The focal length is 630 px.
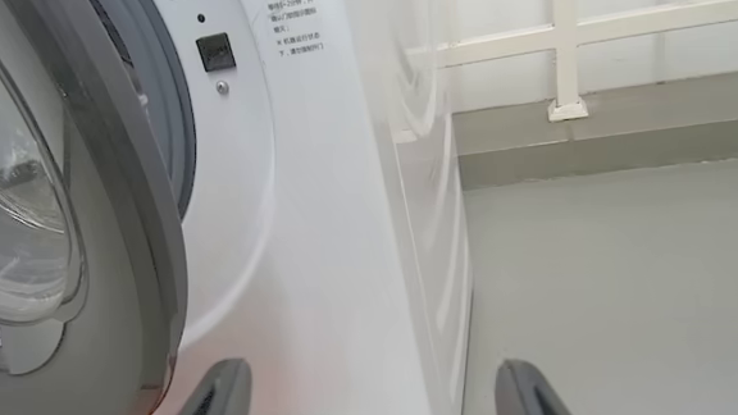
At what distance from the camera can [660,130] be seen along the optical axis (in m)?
1.220

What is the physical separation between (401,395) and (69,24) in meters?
0.382

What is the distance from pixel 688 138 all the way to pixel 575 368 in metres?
0.631

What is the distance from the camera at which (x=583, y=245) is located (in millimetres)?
1048

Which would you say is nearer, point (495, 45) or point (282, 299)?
point (282, 299)

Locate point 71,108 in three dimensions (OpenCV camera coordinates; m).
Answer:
(-0.136, -0.044, 0.295)

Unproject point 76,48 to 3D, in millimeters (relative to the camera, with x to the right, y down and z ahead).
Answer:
(-129, -69, 290)

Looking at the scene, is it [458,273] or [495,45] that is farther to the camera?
[495,45]

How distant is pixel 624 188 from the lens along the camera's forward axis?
1200mm

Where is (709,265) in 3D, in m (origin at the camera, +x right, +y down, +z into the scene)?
(0.496, 0.086, 0.928)

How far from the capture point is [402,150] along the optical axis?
1.734ft

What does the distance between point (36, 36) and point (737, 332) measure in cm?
82.1

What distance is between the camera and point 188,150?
1.600ft

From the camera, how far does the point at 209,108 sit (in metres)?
0.470

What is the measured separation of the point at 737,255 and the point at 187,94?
32.73 inches

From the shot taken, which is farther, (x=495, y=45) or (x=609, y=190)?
(x=495, y=45)

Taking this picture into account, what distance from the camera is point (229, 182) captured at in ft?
1.614

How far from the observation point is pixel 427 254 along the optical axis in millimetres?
598

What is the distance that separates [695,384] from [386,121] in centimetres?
51.6

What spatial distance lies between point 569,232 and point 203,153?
77.1 cm

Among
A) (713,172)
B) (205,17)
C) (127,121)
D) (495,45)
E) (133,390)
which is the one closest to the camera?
(127,121)

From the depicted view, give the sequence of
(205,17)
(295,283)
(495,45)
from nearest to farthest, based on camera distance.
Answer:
(205,17)
(295,283)
(495,45)

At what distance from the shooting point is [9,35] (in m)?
0.290
